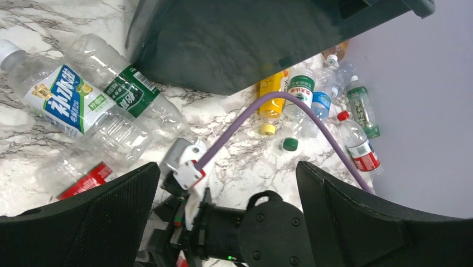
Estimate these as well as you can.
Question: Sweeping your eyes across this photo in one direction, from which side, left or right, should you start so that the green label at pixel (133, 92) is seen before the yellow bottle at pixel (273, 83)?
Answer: left

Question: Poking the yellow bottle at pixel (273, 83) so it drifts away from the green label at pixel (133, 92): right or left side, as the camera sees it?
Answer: left

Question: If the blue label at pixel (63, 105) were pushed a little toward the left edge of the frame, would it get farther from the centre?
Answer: yes

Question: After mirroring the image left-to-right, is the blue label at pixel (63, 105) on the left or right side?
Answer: right

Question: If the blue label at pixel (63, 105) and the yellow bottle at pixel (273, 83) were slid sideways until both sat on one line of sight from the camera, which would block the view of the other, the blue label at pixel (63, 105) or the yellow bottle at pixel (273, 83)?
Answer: the blue label

